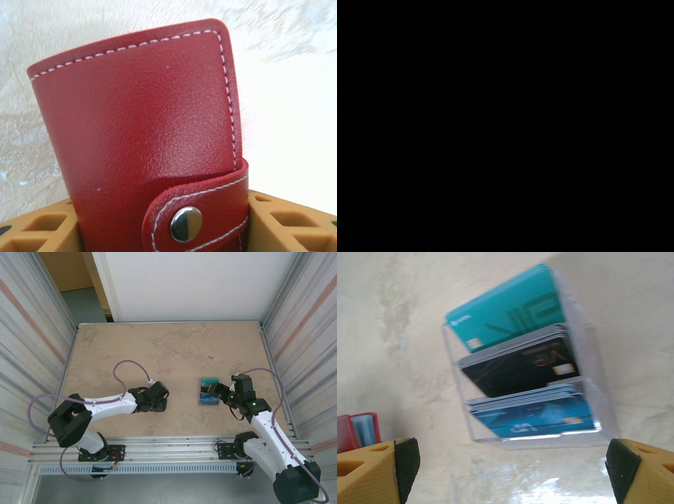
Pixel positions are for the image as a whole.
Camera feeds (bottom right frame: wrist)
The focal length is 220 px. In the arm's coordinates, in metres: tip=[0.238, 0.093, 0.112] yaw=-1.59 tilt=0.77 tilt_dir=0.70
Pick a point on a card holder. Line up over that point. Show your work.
Card holder: at (343, 432)
Going straight down, the gripper lands at: (566, 425)
Gap right in the picture ~ -0.255 m
Gap up in the picture ~ -0.026 m
Picture right, in the arm's axes = (cos(yaw), sin(yaw)) = (cos(-1.59), sin(-1.59)) = (-0.019, -1.000)
Picture up, in the arm's axes = (-sin(yaw), cos(yaw)) = (1.000, -0.019)
Move = gap right * picture right + gap up * picture up = -0.255 * (-0.019, -1.000) + (-0.026) * (1.000, -0.019) = (-0.021, 0.255) m
Target = tip + move = (0.238, 0.093) + (-0.021, 0.255) = (0.217, 0.348) m
Length of the move = sqrt((-0.021)**2 + 0.255**2) = 0.256 m
Lined up before moving (within 0.02 m)? 0.256 >= 0.02, so no
